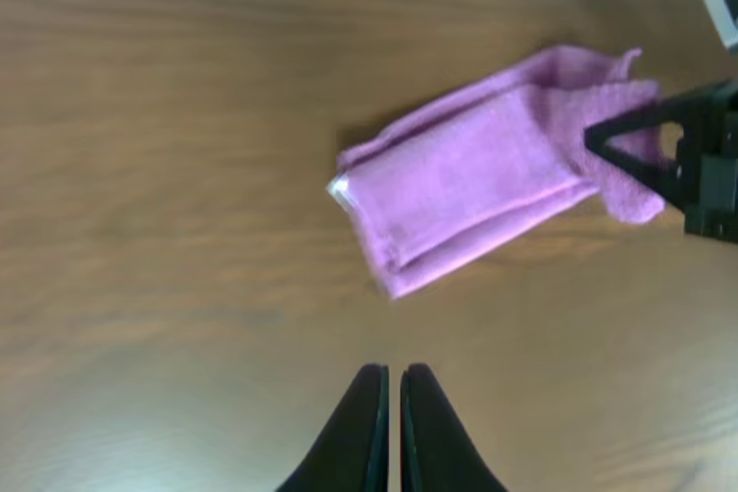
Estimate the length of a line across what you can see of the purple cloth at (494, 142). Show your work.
True size ≈ 11.3 cm
Edge pixels: (477, 84), (521, 232)
Apparent size = sqrt((521 - 477)^2 + (232 - 84)^2) = 154 px
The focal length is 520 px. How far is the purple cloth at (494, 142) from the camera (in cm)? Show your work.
Distance = focal length * true size / apparent size = 520 * 11.3 / 154 = 38.2 cm
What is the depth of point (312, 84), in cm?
35.7
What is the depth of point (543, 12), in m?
0.42
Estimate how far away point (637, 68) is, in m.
0.44
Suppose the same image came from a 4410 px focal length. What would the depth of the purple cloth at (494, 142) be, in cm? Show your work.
Distance = focal length * true size / apparent size = 4410 * 11.3 / 154 = 323.6 cm
